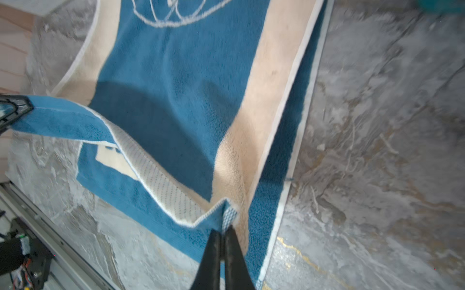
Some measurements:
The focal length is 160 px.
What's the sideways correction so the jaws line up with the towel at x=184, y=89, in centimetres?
Approximately 4.1 cm left.
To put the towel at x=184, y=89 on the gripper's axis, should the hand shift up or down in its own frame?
You'd move up.
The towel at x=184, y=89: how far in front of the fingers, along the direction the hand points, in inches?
Something like 5.2 in.
